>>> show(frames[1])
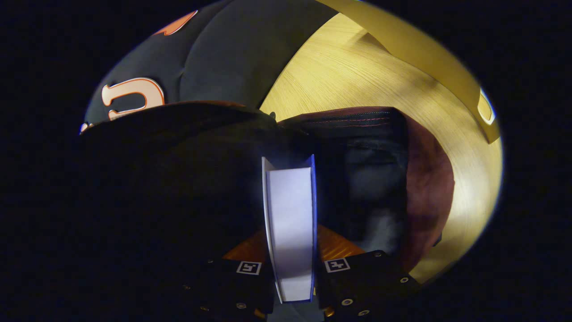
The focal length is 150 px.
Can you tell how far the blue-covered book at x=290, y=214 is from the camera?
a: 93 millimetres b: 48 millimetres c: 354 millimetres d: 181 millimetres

a: 93 millimetres

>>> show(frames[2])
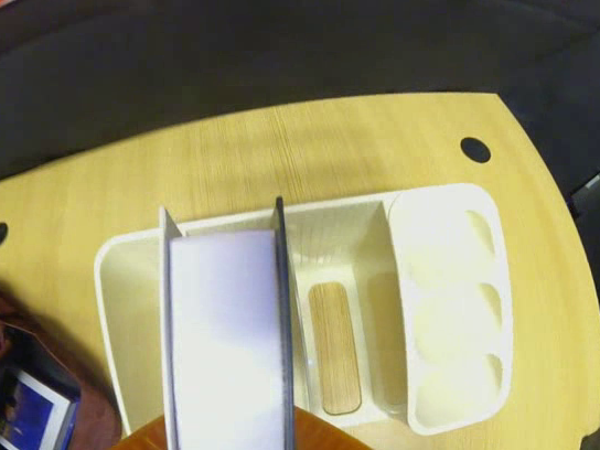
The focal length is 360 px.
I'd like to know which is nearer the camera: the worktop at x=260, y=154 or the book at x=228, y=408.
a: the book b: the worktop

a: the book

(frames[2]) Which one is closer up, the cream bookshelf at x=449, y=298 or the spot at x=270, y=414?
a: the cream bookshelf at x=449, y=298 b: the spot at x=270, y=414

b: the spot at x=270, y=414

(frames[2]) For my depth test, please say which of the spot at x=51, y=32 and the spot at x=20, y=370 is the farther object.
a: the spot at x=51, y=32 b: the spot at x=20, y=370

b: the spot at x=20, y=370

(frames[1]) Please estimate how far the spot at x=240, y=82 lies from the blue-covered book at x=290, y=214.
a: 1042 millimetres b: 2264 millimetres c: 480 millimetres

c: 480 millimetres

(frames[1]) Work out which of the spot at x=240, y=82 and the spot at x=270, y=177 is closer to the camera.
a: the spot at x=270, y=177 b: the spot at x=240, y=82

a: the spot at x=270, y=177

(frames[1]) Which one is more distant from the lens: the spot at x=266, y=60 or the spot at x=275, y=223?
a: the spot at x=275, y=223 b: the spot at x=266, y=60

b: the spot at x=266, y=60

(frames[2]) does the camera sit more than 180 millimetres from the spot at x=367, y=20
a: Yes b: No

a: Yes

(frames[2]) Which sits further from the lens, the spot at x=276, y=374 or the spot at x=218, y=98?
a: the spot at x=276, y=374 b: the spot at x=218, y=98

b: the spot at x=218, y=98

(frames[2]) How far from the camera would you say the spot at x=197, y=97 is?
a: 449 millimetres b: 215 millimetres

a: 449 millimetres

